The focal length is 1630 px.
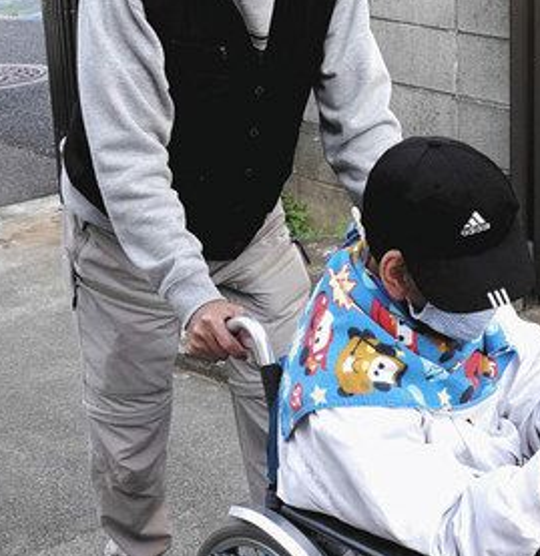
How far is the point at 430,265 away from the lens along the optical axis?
2.48 meters

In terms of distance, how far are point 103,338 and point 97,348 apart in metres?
0.03

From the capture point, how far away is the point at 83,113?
3.18 m

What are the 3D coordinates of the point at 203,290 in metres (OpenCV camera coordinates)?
(-0.12, 0.02, 2.99)

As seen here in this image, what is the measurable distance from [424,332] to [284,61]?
0.89m

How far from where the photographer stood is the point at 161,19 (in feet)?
10.3

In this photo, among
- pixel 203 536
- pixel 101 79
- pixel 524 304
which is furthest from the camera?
pixel 524 304

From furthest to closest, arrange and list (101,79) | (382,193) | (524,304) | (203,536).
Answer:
(524,304), (203,536), (101,79), (382,193)

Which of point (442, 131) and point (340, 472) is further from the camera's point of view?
point (442, 131)

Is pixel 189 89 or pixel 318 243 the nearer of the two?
pixel 189 89

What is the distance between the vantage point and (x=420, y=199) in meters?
2.47

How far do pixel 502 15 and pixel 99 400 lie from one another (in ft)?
8.51

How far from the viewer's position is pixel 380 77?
3401mm

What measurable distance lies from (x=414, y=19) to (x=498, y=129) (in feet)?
1.82

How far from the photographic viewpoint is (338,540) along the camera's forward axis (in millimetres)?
2568

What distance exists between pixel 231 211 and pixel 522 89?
2.35m

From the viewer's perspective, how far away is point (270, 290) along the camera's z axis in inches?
140

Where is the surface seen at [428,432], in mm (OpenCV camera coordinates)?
(255, 249, 2622)

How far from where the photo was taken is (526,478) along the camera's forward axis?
236cm

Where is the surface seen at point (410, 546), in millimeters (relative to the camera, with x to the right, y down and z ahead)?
(210, 403, 2439)

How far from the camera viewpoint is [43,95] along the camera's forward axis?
31.0 feet

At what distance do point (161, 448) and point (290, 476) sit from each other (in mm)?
1026
